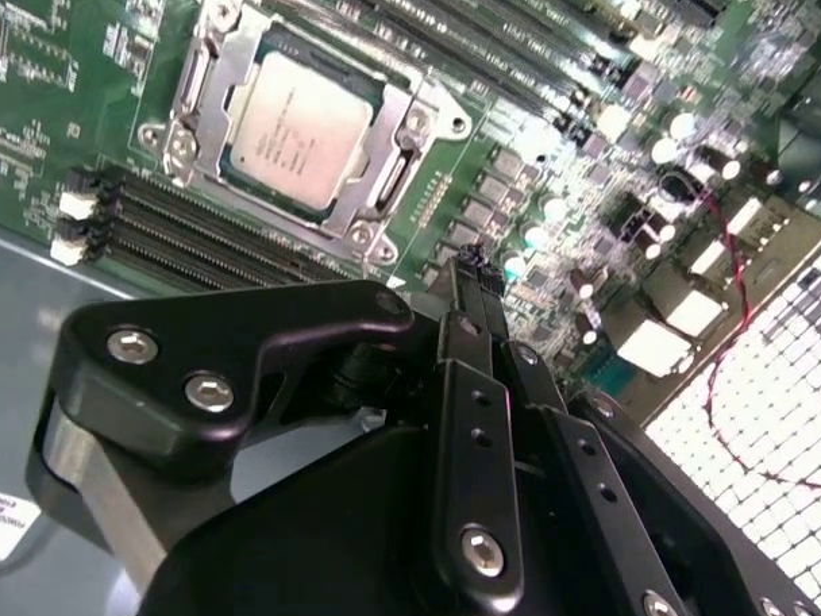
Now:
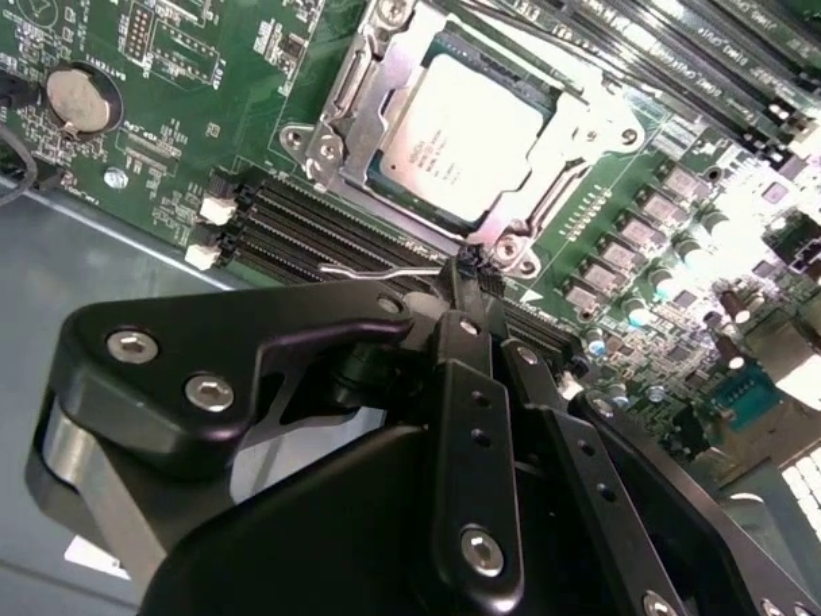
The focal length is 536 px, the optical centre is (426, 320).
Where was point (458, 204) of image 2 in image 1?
[307, 194]
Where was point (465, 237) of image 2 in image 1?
[319, 225]
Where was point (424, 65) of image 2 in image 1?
[257, 62]
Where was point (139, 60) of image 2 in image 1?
out of view
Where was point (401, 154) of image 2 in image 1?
[248, 147]
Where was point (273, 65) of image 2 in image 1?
[123, 67]
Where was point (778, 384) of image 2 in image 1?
[620, 353]
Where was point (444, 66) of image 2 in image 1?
[277, 63]
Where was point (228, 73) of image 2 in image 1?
[82, 76]
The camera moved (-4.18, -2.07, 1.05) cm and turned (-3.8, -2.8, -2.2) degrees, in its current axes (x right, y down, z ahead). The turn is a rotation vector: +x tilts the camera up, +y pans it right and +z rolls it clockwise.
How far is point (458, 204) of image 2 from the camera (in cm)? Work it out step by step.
Same point in image 1: (307, 194)
Lens distortion: small
With the camera's turn undone = (307, 194) rotated by (3.8, 2.8, 2.2) degrees = (338, 153)
Parallax in x = 338 - 458 = -120 px
Pixels from centre = 338 - 426 = -88 px
Depth = (focal length × move right - pixels from centre × move ahead) / parallax = (536 × (-4.18) - (-88) × 1.05) / (-120) = (-2240.48 - (-92.4)) / (-120) = -2148.08 / (-120) = 17.9 cm
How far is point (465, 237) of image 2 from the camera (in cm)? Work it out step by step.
Same point in image 1: (319, 225)
Lens distortion: small
With the camera's turn undone = (319, 225) rotated by (3.8, 2.8, 2.2) degrees = (349, 185)
Parallax in x = 349 - 465 = -116 px
Pixels from centre = 349 - 426 = -77 px
Depth = (focal length × move right - pixels from centre × move ahead) / parallax = (536 × (-4.18) - (-77) × 1.05) / (-116) = (-2240.48 - (-80.85)) / (-116) = -2159.63 / (-116) = 18.6 cm
